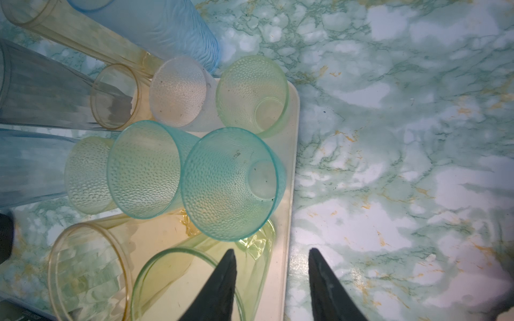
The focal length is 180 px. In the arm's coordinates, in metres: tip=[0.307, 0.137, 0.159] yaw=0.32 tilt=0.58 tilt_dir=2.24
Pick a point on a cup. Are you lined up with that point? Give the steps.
Cup: pixel (252, 91)
Going straight down, the gripper lands at: (292, 205)
Offset right in the picture ≈ -0.031 m
Offset up in the picture ≈ 0.113 m
Picture right, in the arm's axes = (cos(yaw), sin(yaw)) = (cos(0.32), sin(0.32)) = (0.949, 0.315)
Picture up, in the arm's axes = (-sin(yaw), cos(yaw)) = (-0.315, 0.949)
Move = offset right × picture right + offset up × picture up = -0.031 × (0.949, 0.315) + 0.113 × (-0.315, 0.949) = (-0.065, 0.097) m
Target = tip + move = (0.307, 0.137) + (-0.065, 0.097) = (0.242, 0.234) m
Length of the move = √((-0.065)² + 0.097²) = 0.117 m
Lined up (within 0.02 m)? 0.117 ≥ 0.02, so no
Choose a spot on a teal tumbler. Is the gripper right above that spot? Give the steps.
Teal tumbler: pixel (150, 148)
Going straight down, the gripper lands at: (292, 205)
Offset right in the picture ≈ -0.112 m
Offset up in the picture ≈ 0.060 m
Picture right, in the arm's axes = (cos(yaw), sin(yaw)) = (cos(0.32), sin(0.32)) = (0.949, 0.315)
Picture up, in the arm's axes = (-sin(yaw), cos(yaw)) = (-0.315, 0.949)
Move = offset right × picture right + offset up × picture up = -0.112 × (0.949, 0.315) + 0.060 × (-0.315, 0.949) = (-0.125, 0.022) m
Target = tip + move = (0.307, 0.137) + (-0.125, 0.022) = (0.182, 0.159) m
Length of the move = √((-0.125)² + 0.022²) = 0.127 m
Lined up (within 0.02 m)? 0.127 ≥ 0.02, so no
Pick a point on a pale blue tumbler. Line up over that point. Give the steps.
Pale blue tumbler: pixel (165, 26)
Going straight down, the gripper lands at: (292, 205)
Offset right in the picture ≈ -0.114 m
Offset up in the picture ≈ 0.174 m
Picture right, in the arm's axes = (cos(yaw), sin(yaw)) = (cos(0.32), sin(0.32)) = (0.949, 0.315)
Picture up, in the arm's axes = (-sin(yaw), cos(yaw)) = (-0.315, 0.949)
Move = offset right × picture right + offset up × picture up = -0.114 × (0.949, 0.315) + 0.174 × (-0.315, 0.949) = (-0.163, 0.129) m
Target = tip + move = (0.307, 0.137) + (-0.163, 0.129) = (0.144, 0.266) m
Length of the move = √((-0.163)² + 0.129²) = 0.208 m
Lined up before moving (within 0.02 m)? 0.208 ≥ 0.02, so no
